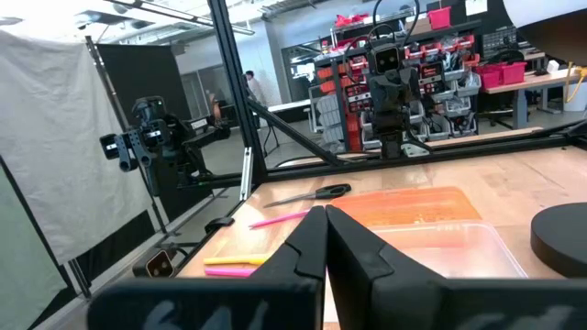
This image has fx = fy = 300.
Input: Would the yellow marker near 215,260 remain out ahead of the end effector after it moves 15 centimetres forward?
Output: yes
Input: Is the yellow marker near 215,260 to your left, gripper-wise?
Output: yes
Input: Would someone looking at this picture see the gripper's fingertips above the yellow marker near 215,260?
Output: yes
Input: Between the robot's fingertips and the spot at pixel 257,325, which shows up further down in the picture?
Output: the spot at pixel 257,325
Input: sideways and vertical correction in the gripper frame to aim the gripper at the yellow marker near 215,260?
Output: 13.8 centimetres to the left, 25.0 centimetres down
